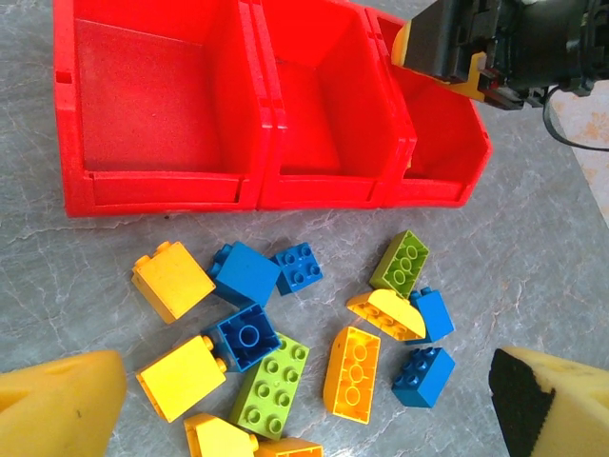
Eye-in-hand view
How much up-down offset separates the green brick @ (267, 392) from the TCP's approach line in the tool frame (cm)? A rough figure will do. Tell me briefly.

Estimate: 13cm down.

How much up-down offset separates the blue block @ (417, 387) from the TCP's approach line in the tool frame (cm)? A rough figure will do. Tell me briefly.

Estimate: 17cm down.

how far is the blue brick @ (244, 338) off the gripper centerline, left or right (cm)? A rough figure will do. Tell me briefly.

Roughly 4cm left for the blue brick @ (244, 338).

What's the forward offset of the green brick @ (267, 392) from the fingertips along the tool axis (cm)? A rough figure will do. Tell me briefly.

Estimated 10cm.

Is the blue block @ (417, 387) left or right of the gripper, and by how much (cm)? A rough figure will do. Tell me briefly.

9cm right, approximately.

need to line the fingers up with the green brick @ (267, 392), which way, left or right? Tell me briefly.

From what I can see, left.

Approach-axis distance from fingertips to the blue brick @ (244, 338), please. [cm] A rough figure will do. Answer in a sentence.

I'd say 12cm.

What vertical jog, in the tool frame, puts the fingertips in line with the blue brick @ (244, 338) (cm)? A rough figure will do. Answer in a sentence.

Go 10cm down.

